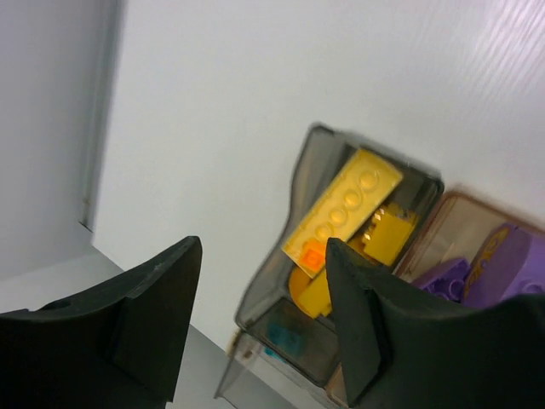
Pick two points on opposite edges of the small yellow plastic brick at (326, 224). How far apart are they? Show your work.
Physical size ≈ 9.3 cm
Opposite edges: (294, 261), (383, 160)
Apparent size = √((383 − 294)² + (261 − 160)²) = 135 px
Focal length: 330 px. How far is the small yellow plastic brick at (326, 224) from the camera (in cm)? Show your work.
Depth = focal length × physical size ÷ apparent size = 330 × 9.3 ÷ 135 = 22.7 cm
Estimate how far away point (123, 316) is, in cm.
7.8
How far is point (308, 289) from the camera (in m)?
0.248
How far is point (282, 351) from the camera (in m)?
0.240
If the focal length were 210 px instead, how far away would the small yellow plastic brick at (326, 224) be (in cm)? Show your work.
Depth = focal length × physical size ÷ apparent size = 210 × 9.3 ÷ 135 = 14.5 cm
